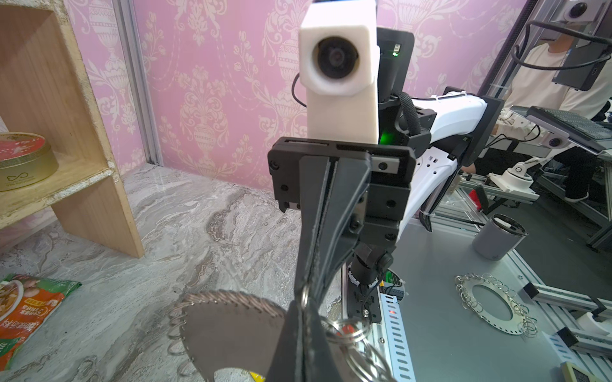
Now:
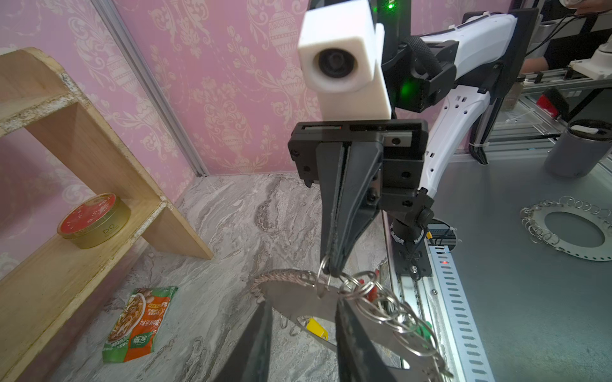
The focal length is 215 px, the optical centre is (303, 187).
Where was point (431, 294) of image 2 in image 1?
[379, 342]
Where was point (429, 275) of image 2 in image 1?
[379, 322]
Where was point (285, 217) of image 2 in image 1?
[242, 232]
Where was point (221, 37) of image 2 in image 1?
[230, 37]
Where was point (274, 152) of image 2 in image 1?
[245, 164]
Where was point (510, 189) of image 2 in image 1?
[447, 257]
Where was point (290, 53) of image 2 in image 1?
[292, 79]
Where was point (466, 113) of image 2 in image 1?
[435, 173]
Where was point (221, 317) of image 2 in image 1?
[133, 334]
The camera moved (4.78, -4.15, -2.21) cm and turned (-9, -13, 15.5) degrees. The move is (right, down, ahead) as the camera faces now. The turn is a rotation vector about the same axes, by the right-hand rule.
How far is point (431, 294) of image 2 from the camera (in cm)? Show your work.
In image 1: (379, 342)
Lens distortion: small, but non-square pixels can throw off triangulation
Depth ≈ 42.2 cm
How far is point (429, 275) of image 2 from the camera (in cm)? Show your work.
In image 1: (379, 322)
Lens distortion: small, but non-square pixels can throw off triangulation
Depth ≈ 44.3 cm
